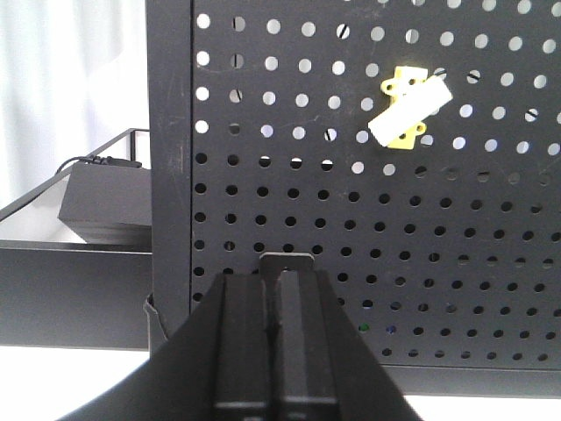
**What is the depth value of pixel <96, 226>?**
27.1 centimetres

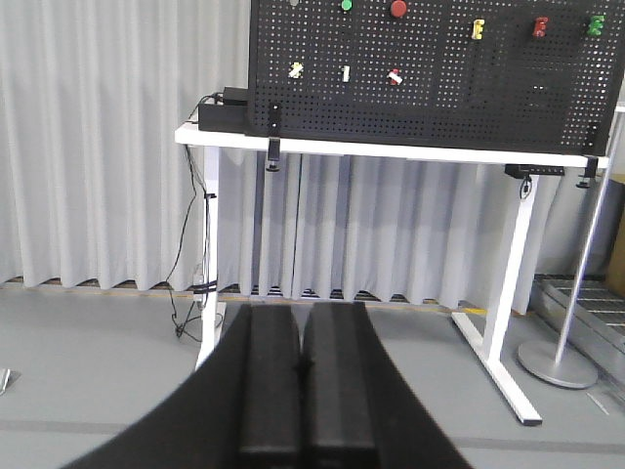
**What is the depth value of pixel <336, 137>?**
127.3 centimetres

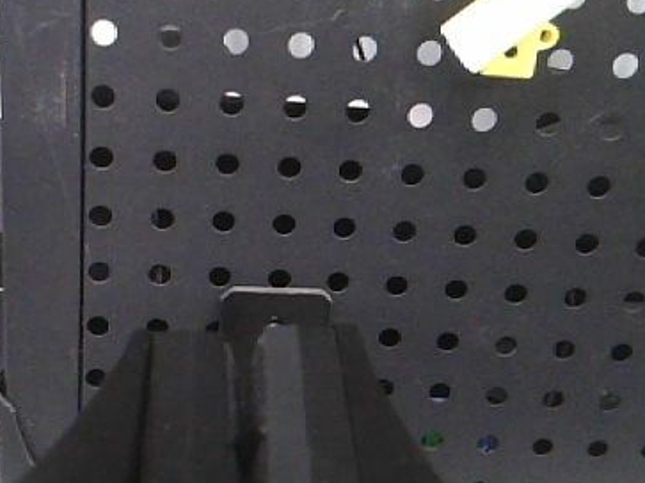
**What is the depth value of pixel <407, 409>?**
25.3 centimetres

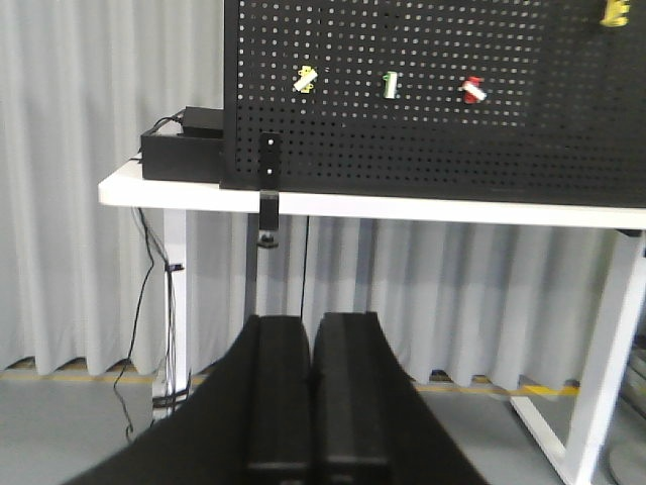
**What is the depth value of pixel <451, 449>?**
7.0 centimetres

